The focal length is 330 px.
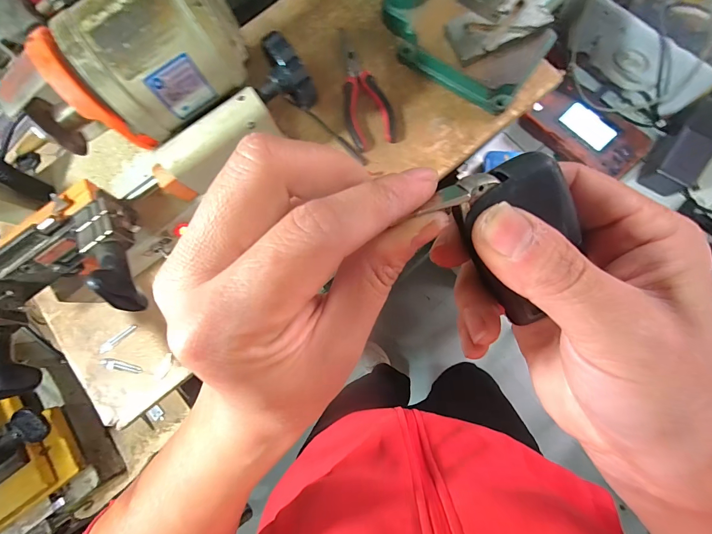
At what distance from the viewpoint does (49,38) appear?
24.7cm

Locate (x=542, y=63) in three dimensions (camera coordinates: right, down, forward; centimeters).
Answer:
(21.6, -23.6, 38.7)

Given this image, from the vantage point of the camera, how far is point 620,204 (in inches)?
4.19

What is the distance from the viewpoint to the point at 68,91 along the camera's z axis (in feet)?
0.826

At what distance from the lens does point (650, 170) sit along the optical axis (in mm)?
505

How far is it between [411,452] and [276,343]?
24.1 centimetres

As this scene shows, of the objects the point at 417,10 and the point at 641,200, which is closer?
the point at 641,200

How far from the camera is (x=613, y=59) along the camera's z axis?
0.487 m

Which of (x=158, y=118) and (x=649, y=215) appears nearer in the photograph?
(x=649, y=215)

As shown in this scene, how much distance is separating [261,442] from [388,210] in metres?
0.104

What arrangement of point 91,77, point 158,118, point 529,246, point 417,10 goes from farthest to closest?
1. point 417,10
2. point 158,118
3. point 91,77
4. point 529,246

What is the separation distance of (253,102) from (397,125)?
172mm

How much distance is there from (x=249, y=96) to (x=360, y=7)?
0.236 meters

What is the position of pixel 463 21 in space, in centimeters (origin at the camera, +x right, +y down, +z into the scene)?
(11.7, -26.6, 36.2)

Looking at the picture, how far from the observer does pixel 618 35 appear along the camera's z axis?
1.523ft

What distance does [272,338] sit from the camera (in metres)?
0.086

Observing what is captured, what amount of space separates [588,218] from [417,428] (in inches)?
10.20

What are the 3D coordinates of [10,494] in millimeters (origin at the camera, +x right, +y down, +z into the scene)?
(-440, 289, 426)

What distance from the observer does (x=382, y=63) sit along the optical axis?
0.409 meters

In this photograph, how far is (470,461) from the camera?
0.821 feet

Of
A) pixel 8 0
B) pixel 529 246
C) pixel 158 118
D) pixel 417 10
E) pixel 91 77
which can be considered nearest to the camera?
pixel 529 246

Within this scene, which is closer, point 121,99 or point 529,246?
point 529,246
